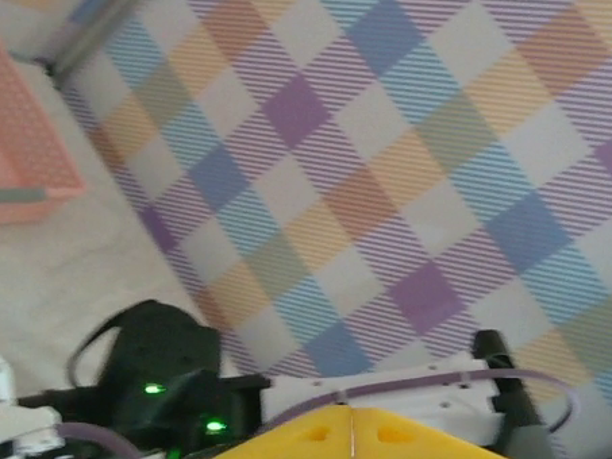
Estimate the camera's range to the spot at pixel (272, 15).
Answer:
82.6cm
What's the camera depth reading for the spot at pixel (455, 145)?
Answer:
74.2cm
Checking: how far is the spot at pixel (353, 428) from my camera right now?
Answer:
7.9cm
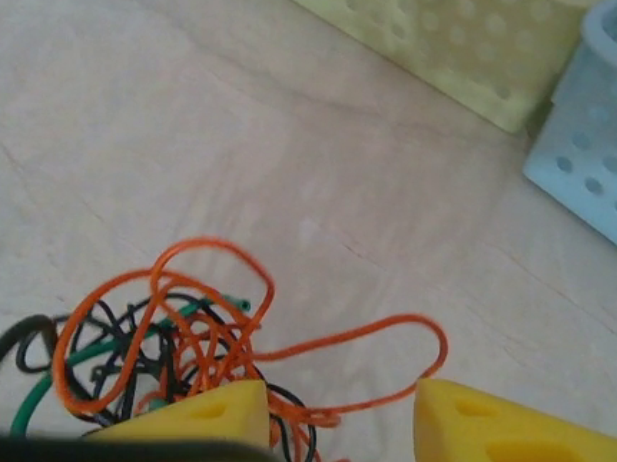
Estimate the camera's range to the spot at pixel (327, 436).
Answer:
18.9cm
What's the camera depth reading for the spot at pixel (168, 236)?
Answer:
22.4cm
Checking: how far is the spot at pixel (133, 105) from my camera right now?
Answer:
25.9cm
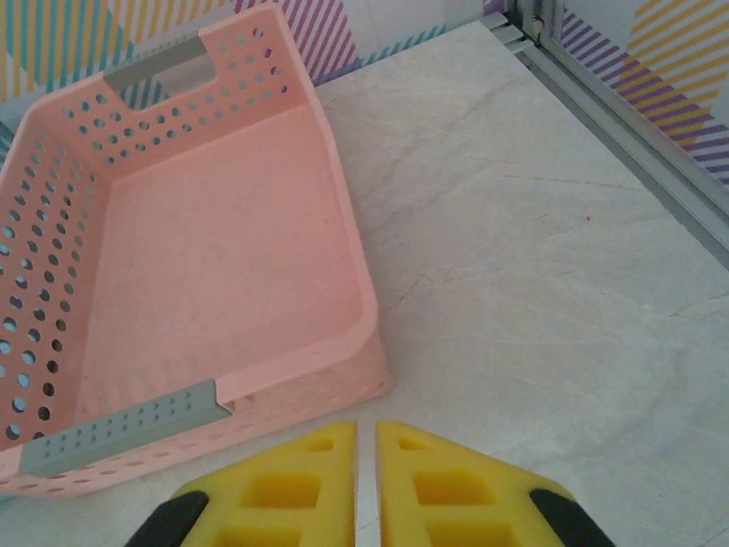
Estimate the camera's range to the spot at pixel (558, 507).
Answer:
5.9cm
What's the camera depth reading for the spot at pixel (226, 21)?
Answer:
32.8cm
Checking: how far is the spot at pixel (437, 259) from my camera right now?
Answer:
26.6cm
